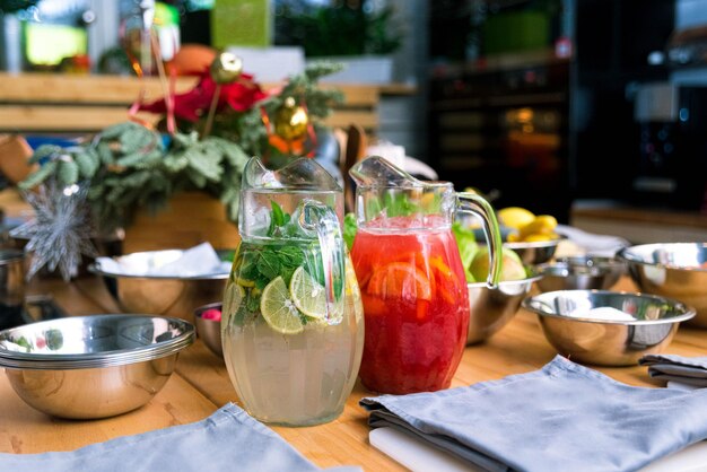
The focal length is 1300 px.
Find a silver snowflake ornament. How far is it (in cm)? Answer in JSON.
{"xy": [58, 228], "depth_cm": 191.1}
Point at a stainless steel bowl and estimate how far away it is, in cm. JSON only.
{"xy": [607, 324], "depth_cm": 143.5}
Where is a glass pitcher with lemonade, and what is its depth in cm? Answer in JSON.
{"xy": [291, 298], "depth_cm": 123.8}
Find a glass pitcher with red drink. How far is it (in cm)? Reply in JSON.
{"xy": [413, 277], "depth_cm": 132.2}
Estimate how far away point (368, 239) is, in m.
1.347
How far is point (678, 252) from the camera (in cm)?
183.0
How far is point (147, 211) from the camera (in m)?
1.853
